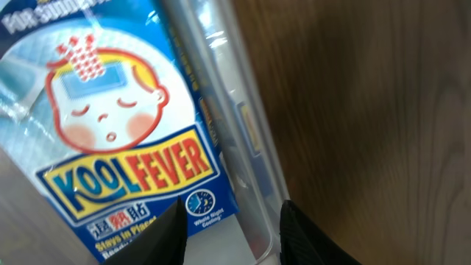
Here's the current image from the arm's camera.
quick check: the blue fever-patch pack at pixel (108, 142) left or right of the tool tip left
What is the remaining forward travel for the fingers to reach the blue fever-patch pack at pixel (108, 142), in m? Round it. approximately 0.05 metres
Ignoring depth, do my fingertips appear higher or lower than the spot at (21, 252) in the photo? higher
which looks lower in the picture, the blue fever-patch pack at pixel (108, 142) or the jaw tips the jaw tips
